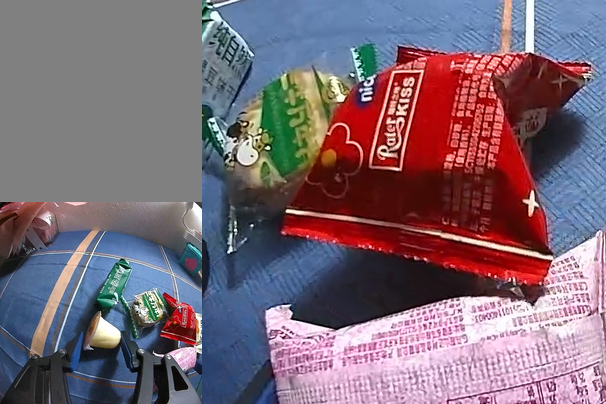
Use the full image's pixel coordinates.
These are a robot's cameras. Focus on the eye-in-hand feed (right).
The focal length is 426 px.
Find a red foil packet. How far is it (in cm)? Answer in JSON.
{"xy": [433, 166], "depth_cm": 9.8}
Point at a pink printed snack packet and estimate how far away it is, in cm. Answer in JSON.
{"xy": [447, 395], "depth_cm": 8.7}
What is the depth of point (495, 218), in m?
0.10
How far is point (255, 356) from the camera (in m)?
0.13
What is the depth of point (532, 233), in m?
0.09
